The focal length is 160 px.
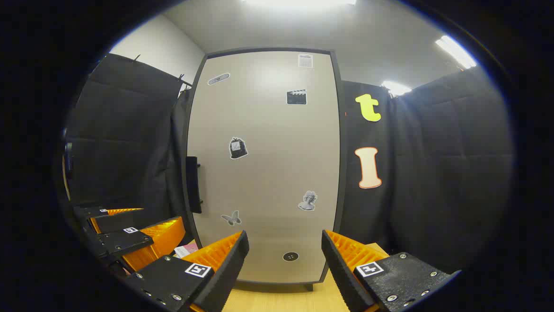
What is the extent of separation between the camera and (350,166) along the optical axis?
1.07 m

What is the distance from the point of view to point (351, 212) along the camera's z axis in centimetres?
97.1

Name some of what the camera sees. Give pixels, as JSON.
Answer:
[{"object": "shut cabinet door", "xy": [265, 166]}, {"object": "table", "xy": [275, 308]}, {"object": "stickers", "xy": [238, 148]}]

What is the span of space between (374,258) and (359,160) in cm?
109.5

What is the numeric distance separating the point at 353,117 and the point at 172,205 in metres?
1.66

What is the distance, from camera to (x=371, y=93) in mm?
1003

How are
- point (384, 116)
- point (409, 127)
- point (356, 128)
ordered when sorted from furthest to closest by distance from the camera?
point (356, 128) > point (384, 116) > point (409, 127)

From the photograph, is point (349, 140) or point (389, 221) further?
point (349, 140)

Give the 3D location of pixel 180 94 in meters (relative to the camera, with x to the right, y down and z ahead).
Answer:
(-0.790, -0.576, 0.952)

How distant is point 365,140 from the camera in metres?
1.01

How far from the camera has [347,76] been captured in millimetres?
1273

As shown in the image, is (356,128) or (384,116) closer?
(384,116)

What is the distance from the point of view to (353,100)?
1.17 metres

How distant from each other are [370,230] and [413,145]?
0.69m

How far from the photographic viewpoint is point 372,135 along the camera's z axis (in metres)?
0.96

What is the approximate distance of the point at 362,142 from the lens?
3.442ft

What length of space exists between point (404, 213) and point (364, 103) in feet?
3.36

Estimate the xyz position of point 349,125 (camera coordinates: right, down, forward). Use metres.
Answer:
(0.620, -0.309, 1.165)
